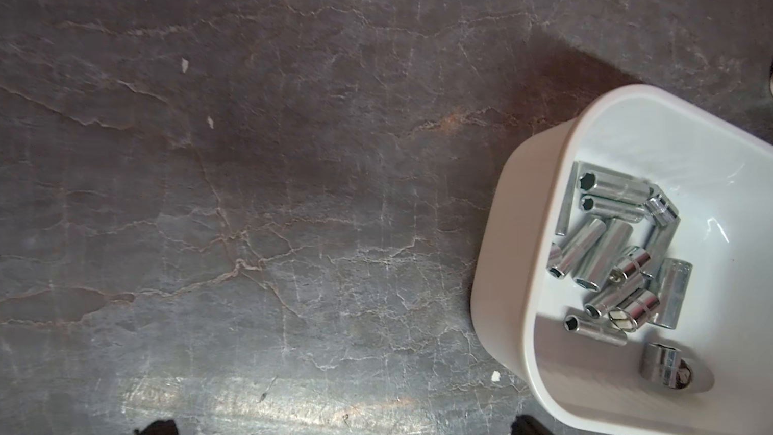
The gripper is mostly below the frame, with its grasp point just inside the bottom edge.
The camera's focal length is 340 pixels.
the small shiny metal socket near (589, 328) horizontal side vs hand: Right.
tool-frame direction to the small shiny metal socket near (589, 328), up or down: Down.
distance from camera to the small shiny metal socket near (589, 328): 0.239 meters.
